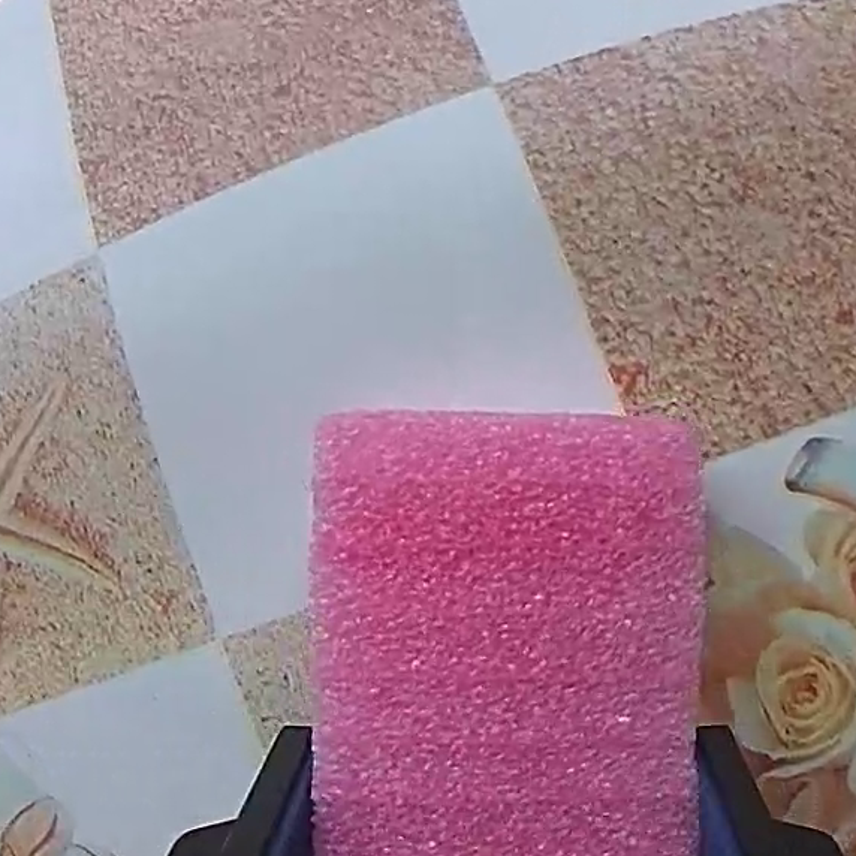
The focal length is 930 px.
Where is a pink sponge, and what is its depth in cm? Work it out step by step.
Position in the image: (508, 572)
Opposite edges: (318, 695), (696, 695)
Span in pixels = 696 − 318 = 378 px
Real span ≈ 4.4 cm
Depth = focal length × real span ÷ span in pixels = 930 × 4.4 ÷ 378 = 10.8 cm
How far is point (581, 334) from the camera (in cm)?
11.6
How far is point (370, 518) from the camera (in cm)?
10.4
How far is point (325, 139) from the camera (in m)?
0.118
